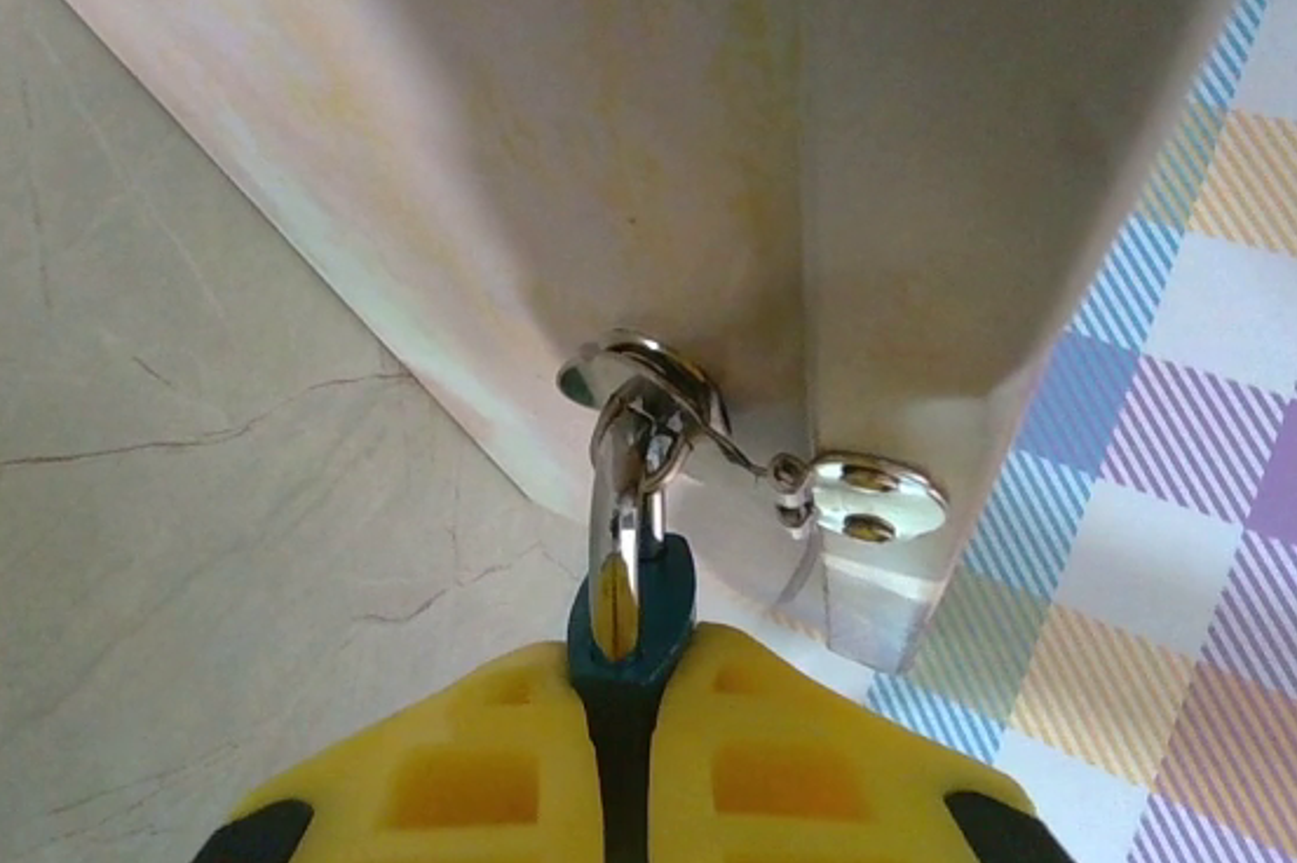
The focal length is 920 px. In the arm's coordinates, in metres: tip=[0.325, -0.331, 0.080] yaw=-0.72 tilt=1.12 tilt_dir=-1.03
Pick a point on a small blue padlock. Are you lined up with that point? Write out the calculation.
Small blue padlock: at (639, 606)
Going straight down, the gripper lands at: (186, 487)
Offset right in the image ≈ 0.000 m
Offset up in the image ≈ 0.018 m, ignoring height (the point only appears below the landing spot because of the viewpoint)
Image right, in the arm's axes = (cos(yaw), sin(yaw)) = (cos(-0.72), sin(-0.72)) = (0.752, -0.659)
Image up, in the arm's axes = (-sin(yaw), cos(yaw)) = (0.659, 0.752)
Move = offset right × image right + offset up × image up = 0.000 × (0.752, -0.659) + 0.018 × (0.659, 0.752) = (0.012, 0.014) m
Target = tip + move = (0.325, -0.331) + (0.012, 0.014) = (0.337, -0.317) m
Length of the move = √(0.012² + 0.014²) = 0.018 m
Lined up (within 0.02 m)? 0.018 < 0.02, so yes
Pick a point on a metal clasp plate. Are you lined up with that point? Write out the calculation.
Metal clasp plate: at (868, 488)
Going straight down, the gripper lands at: (186, 487)
Offset right in the image ≈ 0.012 m
Offset up in the image ≈ 0.029 m
Image right, in the arm's axes = (cos(yaw), sin(yaw)) = (cos(-0.72), sin(-0.72)) = (0.752, -0.659)
Image up, in the arm's axes = (-sin(yaw), cos(yaw)) = (0.659, 0.752)
Move = offset right × image right + offset up × image up = 0.012 × (0.752, -0.659) + 0.029 × (0.659, 0.752) = (0.028, 0.014) m
Target = tip + move = (0.325, -0.331) + (0.028, 0.014) = (0.353, -0.317) m
Length of the move = √(0.028² + 0.014²) = 0.031 m
Lined up (within 0.02 m)? 0.031 ≥ 0.02, so no
